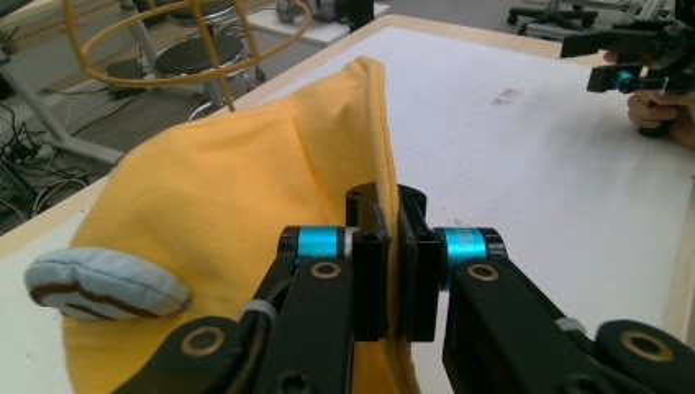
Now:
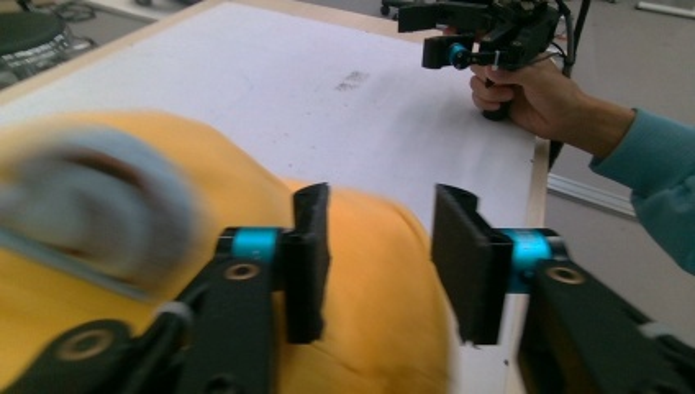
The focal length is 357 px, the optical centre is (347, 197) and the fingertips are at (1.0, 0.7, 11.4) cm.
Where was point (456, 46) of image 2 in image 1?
[623, 74]
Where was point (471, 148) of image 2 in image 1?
[625, 162]
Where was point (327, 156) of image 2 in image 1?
[489, 160]
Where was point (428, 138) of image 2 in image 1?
[581, 150]
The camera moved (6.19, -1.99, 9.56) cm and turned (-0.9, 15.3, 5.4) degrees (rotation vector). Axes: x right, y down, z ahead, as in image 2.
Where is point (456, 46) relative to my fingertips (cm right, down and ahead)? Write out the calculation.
Same point in image 1: (623, 74)
Lens distortion: small, but the shift is too small to rely on once the turn is undone
Depth ≈ 27.5 cm
Right of the camera = (x - centre x) * depth / focal length = (456 - 347) * 27.5 / 357 = 8.4 cm
Down from the camera = (y - centre y) * depth / focal length = (46 - 197) * 27.5 / 357 = -11.6 cm
Offset = (right, down, depth) - fingertips = (8.4, -11.6, 27.5) - (1.0, 0.7, 11.4) = (7.4, -12.3, 16.1) cm
Would closing now pinch that exact spot? no
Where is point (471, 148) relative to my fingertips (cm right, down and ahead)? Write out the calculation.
Same point in image 1: (625, 162)
Lens distortion: small, but the shift is too small to rely on once the turn is undone
Depth ≈ 34.3 cm
Right of the camera = (x - centre x) * depth / focal length = (471 - 347) * 34.3 / 357 = 11.9 cm
Down from the camera = (y - centre y) * depth / focal length = (148 - 197) * 34.3 / 357 = -4.7 cm
Offset = (right, down, depth) - fingertips = (11.9, -4.7, 34.3) - (1.0, 0.7, 11.4) = (10.9, -5.4, 22.9) cm
Would closing now pinch that exact spot? no
